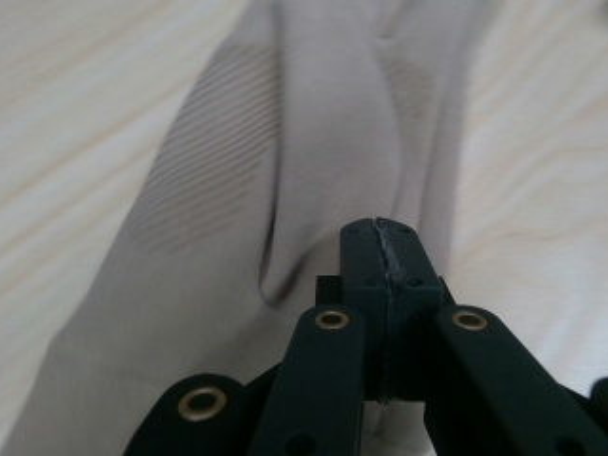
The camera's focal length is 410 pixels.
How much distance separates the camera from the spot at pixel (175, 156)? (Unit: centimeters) Looks like 12.6 centimeters.
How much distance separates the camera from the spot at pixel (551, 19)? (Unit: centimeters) It's about 15.5 centimeters away.
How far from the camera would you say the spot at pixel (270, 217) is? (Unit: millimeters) Maybe 107 millimeters.
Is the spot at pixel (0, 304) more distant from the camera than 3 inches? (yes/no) Yes
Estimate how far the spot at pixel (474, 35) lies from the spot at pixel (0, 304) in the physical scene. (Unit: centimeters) Looks like 17.7 centimeters.
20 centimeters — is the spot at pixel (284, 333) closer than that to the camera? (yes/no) Yes
